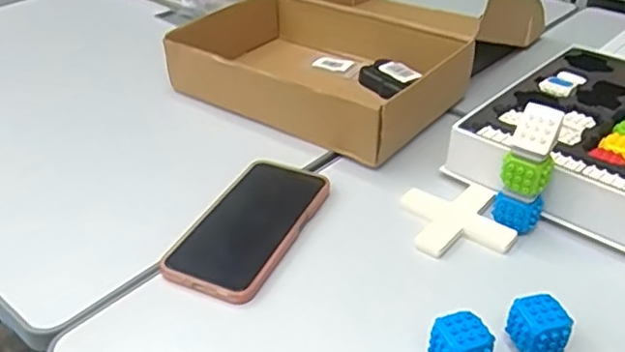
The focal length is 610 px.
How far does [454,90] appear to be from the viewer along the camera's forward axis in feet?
2.268

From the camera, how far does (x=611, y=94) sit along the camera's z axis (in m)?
0.645

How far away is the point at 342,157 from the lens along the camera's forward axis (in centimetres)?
62.2

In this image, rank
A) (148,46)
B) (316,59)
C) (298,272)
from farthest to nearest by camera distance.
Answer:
(148,46) > (316,59) > (298,272)

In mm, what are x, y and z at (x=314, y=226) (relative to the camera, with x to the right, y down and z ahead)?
(2, 45, 534)

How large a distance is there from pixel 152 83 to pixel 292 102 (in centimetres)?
61.2

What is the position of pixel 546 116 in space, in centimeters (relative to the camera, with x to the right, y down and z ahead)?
(18.6, -4.7, 48.5)

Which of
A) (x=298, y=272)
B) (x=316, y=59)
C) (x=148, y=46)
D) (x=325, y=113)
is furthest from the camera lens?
(x=148, y=46)

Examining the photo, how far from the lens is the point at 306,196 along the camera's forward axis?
0.560 meters

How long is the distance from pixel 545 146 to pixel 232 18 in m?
0.463

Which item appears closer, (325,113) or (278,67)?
(325,113)

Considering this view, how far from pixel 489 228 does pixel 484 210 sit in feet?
0.087

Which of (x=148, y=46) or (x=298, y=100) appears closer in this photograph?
(x=298, y=100)

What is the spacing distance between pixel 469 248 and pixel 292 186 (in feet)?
0.565

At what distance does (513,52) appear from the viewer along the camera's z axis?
0.846 meters

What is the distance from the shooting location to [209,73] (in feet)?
2.271

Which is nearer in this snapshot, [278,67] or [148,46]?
[278,67]

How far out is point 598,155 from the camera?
0.552m

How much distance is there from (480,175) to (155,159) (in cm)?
92.4

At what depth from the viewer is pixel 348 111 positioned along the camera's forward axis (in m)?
0.598

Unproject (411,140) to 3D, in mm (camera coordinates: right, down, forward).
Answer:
(106, -38, 653)

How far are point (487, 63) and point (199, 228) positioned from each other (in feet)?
1.541

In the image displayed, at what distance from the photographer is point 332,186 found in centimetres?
57.9
